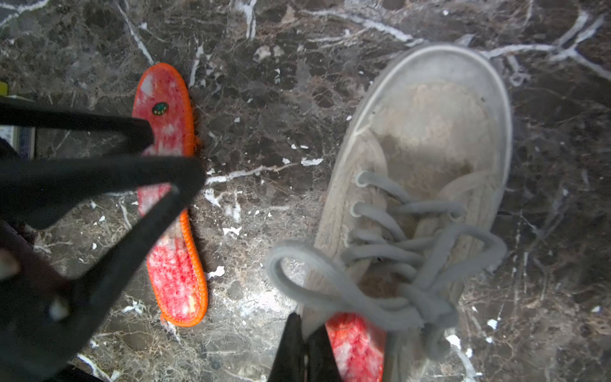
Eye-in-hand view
The red insole near (355, 344) and the shoe near (430, 138) sit about 10.7 cm from each other.
The spot at (456, 336) and the spot at (370, 156) sit about 13.8 cm from each other.
The spot at (493, 51) and the spot at (123, 67) sit about 34.0 cm from each other.
The spot at (211, 162) and the spot at (528, 177) sit about 24.6 cm from each other.
